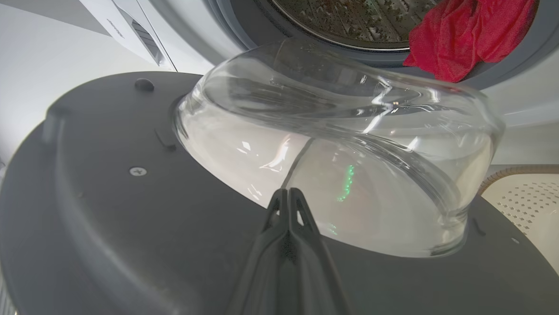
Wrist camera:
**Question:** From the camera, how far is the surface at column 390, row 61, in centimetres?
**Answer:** 36.0

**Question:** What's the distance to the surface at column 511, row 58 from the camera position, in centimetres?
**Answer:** 24.6

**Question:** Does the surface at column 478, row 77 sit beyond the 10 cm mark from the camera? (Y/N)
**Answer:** Y

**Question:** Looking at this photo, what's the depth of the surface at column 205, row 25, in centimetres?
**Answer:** 25.0

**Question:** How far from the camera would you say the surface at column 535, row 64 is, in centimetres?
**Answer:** 22.1

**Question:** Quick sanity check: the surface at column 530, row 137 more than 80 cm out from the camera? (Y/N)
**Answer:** N

